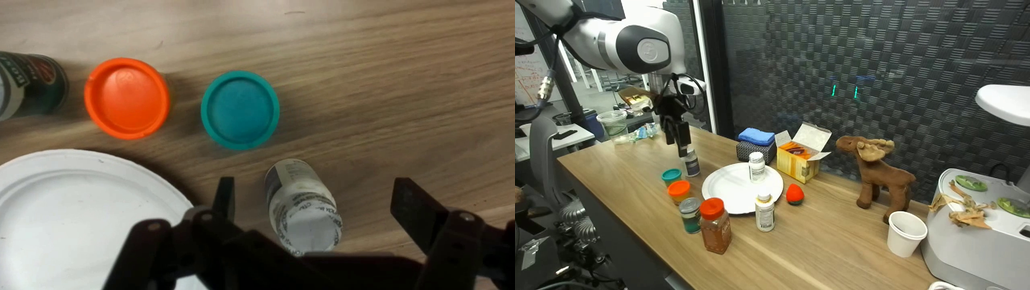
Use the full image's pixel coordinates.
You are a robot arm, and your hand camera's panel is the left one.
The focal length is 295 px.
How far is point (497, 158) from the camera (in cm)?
26.2
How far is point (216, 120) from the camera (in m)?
0.196
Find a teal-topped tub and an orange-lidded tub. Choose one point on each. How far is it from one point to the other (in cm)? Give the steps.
Teal-topped tub: at (240, 110), depth ≈ 19.5 cm
Orange-lidded tub: at (127, 98), depth ≈ 18.7 cm
Offset in the image plane ≈ 7.1 cm
Depth offset = 19.5 - 18.7 = 0.8 cm
Straight-line distance = √(offset in the image plane² + depth offset²) = √(7.1² + 0.8²) = 7.1 cm
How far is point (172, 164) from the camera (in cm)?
25.2
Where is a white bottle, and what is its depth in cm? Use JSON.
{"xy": [304, 205], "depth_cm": 17.6}
